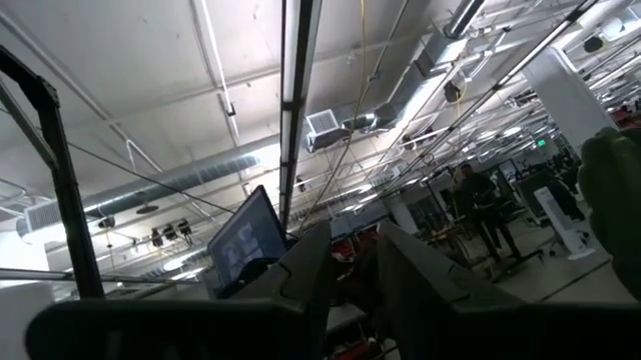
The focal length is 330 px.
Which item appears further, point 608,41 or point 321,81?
point 608,41

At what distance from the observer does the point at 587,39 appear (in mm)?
4583

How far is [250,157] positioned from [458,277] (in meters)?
3.940

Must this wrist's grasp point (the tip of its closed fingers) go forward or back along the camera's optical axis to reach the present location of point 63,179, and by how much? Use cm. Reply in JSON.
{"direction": "forward", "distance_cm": 61.9}

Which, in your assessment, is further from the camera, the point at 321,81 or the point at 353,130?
the point at 353,130

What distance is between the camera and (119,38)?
220.4 cm

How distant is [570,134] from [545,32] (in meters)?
1.355

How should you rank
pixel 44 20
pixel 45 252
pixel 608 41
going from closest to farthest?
1. pixel 44 20
2. pixel 45 252
3. pixel 608 41

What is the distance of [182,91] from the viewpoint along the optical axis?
285.8cm

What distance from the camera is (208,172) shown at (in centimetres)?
382.7

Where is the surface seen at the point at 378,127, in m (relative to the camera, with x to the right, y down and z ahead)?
(0.731, -0.753, 4.445)

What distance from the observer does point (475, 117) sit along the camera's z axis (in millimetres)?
5543

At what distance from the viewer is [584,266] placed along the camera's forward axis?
10.812ft

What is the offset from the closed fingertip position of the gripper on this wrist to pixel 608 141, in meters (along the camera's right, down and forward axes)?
(0.192, -0.048, 0.120)

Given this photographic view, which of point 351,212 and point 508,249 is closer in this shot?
point 508,249

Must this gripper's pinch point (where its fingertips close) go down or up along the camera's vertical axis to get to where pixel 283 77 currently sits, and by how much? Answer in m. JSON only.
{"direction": "up", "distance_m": 0.699}

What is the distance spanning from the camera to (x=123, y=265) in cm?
477.6

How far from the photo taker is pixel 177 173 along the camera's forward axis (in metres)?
3.753

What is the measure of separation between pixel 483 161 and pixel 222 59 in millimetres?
4509

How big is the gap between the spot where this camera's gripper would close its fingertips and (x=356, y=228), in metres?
5.122

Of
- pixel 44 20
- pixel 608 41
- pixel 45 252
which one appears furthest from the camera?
pixel 608 41

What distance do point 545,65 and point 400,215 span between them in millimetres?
2809

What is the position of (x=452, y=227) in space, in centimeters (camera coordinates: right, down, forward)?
(186.1, 65.6, 473.1)

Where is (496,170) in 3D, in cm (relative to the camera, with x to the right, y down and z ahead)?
(274.9, -19.4, 518.2)

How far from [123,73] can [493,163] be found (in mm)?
5297

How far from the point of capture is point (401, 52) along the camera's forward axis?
361.9 cm

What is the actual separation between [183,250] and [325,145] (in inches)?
110.26
